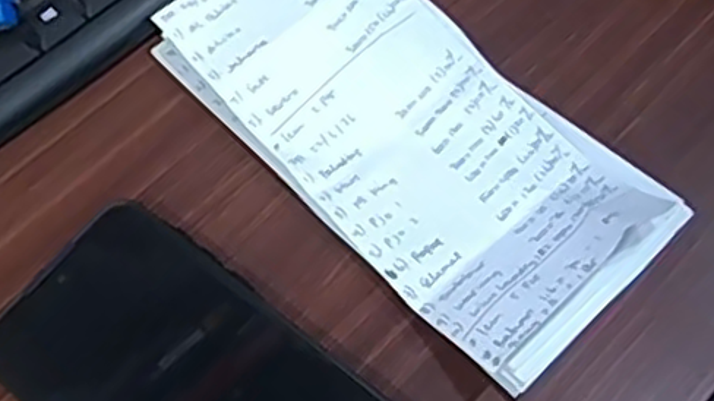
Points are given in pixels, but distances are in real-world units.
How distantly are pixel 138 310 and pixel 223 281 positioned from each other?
0.108 ft

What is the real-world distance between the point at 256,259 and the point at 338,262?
33 millimetres

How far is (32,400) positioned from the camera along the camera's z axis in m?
0.347

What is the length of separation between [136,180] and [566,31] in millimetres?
194

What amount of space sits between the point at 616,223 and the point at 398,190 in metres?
0.089

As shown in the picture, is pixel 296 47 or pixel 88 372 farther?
pixel 296 47

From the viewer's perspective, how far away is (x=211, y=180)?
15.19 inches

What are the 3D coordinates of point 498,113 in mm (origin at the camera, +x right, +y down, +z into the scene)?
(57, -35, 367)

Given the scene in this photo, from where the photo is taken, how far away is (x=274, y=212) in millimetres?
377

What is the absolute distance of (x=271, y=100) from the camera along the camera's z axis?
0.379 m

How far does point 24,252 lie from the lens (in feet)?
1.260

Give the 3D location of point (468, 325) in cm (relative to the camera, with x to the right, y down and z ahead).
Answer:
(3.9, 4.4, 31.9)

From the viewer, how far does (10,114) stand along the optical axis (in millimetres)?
403

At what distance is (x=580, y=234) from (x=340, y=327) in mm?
98

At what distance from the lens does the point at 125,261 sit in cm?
36.1

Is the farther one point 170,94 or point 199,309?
point 170,94

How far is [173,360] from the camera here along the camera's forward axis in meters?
0.345

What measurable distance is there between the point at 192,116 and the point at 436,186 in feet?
0.362

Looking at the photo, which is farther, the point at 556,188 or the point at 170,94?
the point at 170,94

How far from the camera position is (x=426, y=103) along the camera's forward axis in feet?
1.235

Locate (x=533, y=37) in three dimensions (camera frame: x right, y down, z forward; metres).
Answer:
(0.077, -0.072, 0.395)
